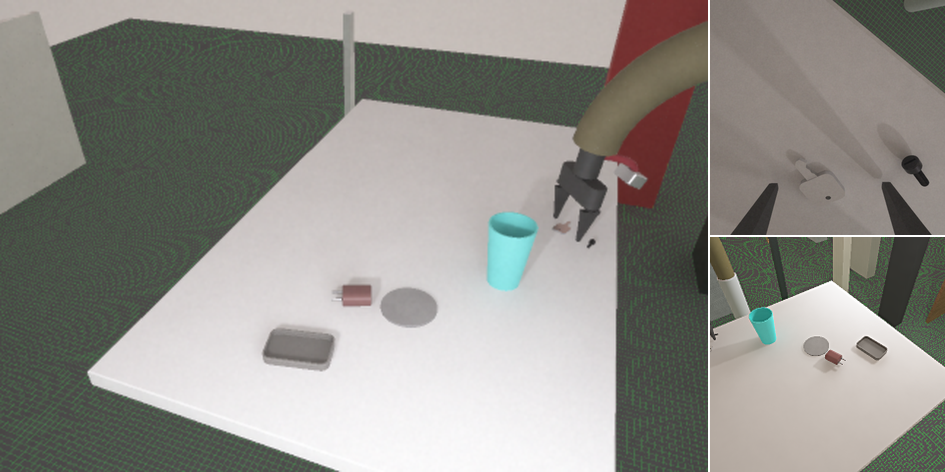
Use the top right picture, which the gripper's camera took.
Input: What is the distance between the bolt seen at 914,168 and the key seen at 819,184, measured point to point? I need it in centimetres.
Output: 6.4
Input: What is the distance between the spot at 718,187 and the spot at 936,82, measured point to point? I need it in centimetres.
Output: 119.3
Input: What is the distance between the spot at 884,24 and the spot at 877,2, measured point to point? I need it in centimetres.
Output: 10.8
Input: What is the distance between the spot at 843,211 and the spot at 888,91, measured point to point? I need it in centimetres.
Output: 10.4
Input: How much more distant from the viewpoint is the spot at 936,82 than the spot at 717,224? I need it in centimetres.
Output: 88.4
